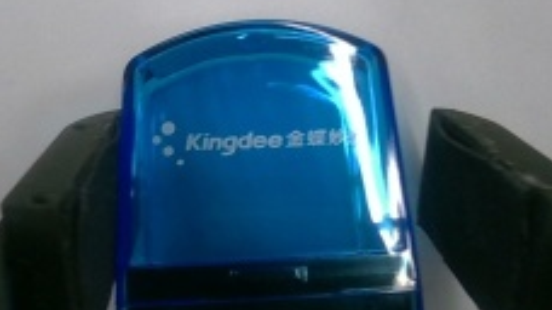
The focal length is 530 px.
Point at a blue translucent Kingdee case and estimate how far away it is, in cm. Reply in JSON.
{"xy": [267, 270], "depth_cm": 8.8}
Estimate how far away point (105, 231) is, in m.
0.078
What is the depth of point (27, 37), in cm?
11.5
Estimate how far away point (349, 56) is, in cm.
9.0
